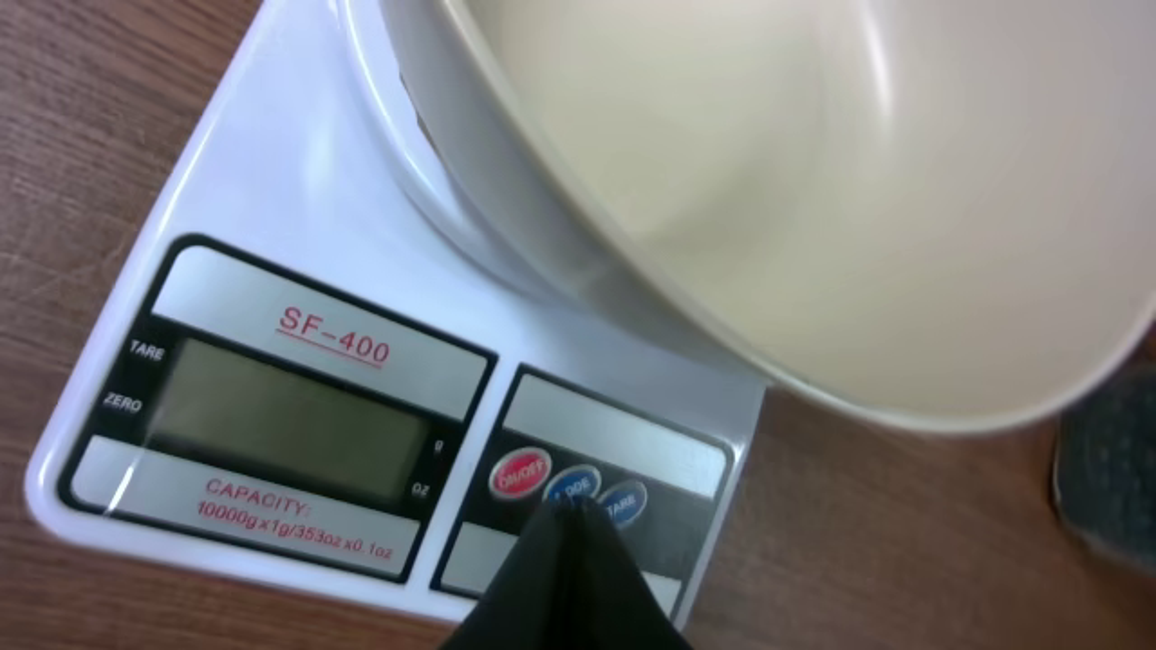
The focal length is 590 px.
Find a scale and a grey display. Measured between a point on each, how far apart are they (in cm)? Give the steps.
Scale: at (347, 390), depth ≈ 12.3 cm
Grey display: at (246, 408), depth ≈ 11.6 cm
Gap across the image ≈ 1.8 cm
Depth gap = 12.3 - 11.6 = 0.7 cm
Total distance = √(gap across the image² + depth gap²) = √(1.8² + 0.7²) = 1.9 cm
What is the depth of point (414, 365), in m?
0.128
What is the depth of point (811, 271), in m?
0.138
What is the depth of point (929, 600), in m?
0.227
